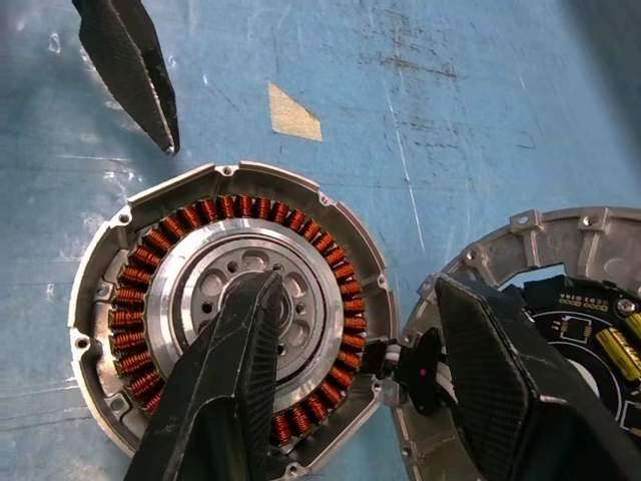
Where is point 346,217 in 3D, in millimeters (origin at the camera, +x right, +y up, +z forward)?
(10, 8, 136)

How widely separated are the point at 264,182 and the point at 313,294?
4.1 cm

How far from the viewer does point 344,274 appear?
0.431 ft

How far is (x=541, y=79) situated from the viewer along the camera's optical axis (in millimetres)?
283

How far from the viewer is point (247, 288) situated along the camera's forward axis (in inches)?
3.52

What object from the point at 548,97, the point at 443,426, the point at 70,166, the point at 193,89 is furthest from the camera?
the point at 548,97

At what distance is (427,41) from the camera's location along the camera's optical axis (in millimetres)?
246

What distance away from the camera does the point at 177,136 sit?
123 mm

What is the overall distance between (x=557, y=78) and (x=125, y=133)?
30.1 cm

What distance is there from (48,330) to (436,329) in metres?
0.118

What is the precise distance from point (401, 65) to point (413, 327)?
168 millimetres

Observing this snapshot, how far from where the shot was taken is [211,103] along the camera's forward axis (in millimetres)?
170

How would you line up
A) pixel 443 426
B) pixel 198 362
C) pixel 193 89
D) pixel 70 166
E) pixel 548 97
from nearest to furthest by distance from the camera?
pixel 198 362 < pixel 443 426 < pixel 70 166 < pixel 193 89 < pixel 548 97

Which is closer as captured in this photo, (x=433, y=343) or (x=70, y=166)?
(x=433, y=343)

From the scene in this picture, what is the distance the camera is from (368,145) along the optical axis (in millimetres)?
196

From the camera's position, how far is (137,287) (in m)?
0.115

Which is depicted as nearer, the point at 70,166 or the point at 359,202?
the point at 70,166

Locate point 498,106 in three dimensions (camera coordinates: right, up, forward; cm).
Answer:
(11.6, 8.7, 25.1)

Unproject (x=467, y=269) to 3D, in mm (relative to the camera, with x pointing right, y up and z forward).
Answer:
(46, -8, 121)

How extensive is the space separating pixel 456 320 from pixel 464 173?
0.144 m

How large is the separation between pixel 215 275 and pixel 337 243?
44 millimetres

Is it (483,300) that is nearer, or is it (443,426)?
(483,300)

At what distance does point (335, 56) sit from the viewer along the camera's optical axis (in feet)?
0.687
